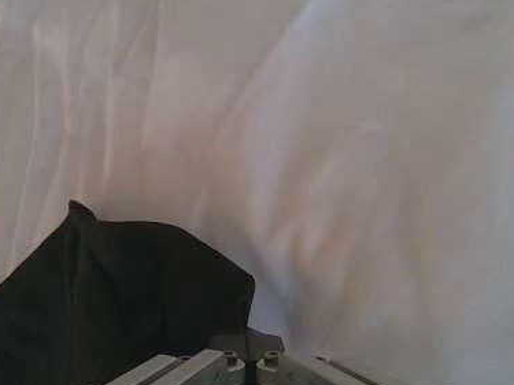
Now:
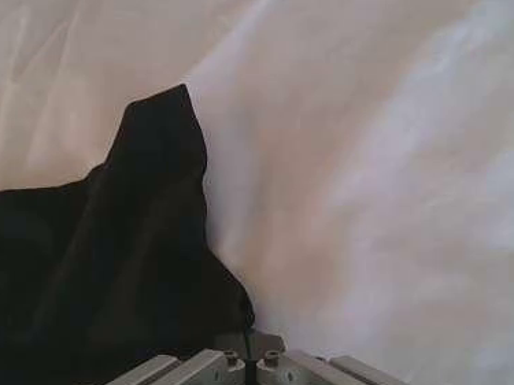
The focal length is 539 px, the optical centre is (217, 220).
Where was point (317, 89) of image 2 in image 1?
[447, 2]
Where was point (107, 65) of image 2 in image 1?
[203, 36]
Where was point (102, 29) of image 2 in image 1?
[191, 2]
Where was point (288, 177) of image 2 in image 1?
[430, 109]
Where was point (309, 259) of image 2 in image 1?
[475, 199]
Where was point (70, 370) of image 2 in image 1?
hidden
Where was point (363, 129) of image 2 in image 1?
out of view
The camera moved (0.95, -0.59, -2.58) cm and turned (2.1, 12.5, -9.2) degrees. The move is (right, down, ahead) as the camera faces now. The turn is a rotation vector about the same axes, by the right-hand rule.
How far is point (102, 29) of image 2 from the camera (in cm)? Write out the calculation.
Same point in image 1: (191, 2)
Lens distortion: small
Corrected for the turn = (191, 2) rotated by (-2.1, -12.5, 9.2) degrees = (107, 8)
Shift in y = 8 - 29 = -21 px
Pixels from centre = 8 - 220 = -212 px
Depth = (focal length * move down - pixels from centre * move ahead) / shift = (539 * (-0.59) - (-212) * (-2.58)) / (-21) = (-318.01 - 546.96) / (-21) = -864.97 / (-21) = 41.2 cm
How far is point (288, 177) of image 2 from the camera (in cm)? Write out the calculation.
Same point in image 1: (430, 109)
Lens distortion: small
Corrected for the turn = (430, 109) rotated by (-2.1, -12.5, 9.2) degrees = (315, 160)
Shift in x = 315 - 288 = 27 px
Pixels from centre = 315 - 217 = 98 px
Depth = (focal length * move right - pixels from centre * move ahead) / shift = (539 * 0.95 - 98 * (-2.58)) / 27 = (512.05 - (-252.84)) / 27 = 764.89 / 27 = 28.3 cm
